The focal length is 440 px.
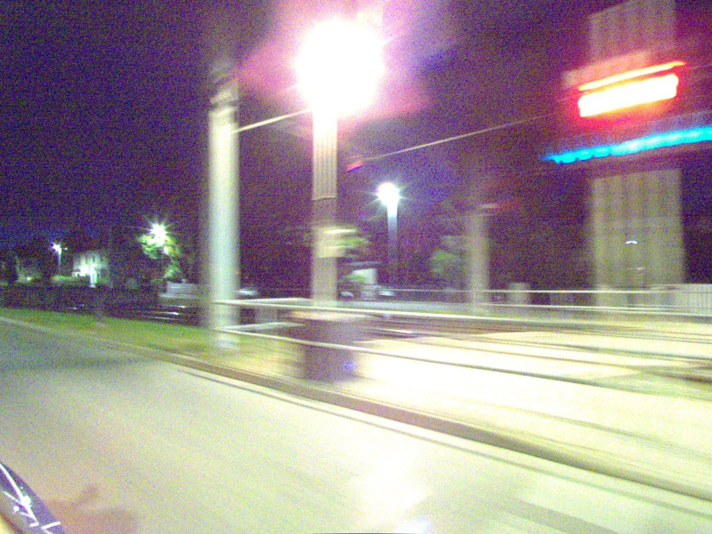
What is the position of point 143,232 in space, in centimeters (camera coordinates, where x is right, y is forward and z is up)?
(-2203, 4657, 343)

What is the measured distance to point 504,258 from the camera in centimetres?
2093

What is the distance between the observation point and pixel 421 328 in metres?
12.6

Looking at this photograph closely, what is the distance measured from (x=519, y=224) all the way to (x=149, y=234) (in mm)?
37876

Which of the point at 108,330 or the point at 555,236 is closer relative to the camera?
the point at 108,330

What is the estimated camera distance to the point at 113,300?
118 ft

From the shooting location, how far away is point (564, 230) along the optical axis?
62.9 ft

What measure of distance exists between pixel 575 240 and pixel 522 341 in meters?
12.8

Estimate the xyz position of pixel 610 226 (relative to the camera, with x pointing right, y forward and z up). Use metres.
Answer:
(18.39, 31.57, 2.83)

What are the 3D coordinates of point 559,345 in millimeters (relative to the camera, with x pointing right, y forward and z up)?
(3756, 8108, -1404)

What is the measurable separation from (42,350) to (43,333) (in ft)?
11.5

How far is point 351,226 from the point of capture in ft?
97.7

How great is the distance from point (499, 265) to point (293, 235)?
1386cm

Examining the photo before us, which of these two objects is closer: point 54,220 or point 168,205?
point 54,220

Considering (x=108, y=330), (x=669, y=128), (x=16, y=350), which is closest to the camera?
(x=669, y=128)

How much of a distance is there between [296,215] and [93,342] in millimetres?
20475

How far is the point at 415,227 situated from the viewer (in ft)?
146

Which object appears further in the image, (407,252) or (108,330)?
(407,252)

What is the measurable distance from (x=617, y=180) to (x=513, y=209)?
1897cm

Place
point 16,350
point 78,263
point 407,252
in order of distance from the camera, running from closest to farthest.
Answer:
1. point 16,350
2. point 407,252
3. point 78,263

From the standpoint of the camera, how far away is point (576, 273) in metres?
19.8

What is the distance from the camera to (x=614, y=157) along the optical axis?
383 cm

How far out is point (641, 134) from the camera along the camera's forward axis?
11.4 ft
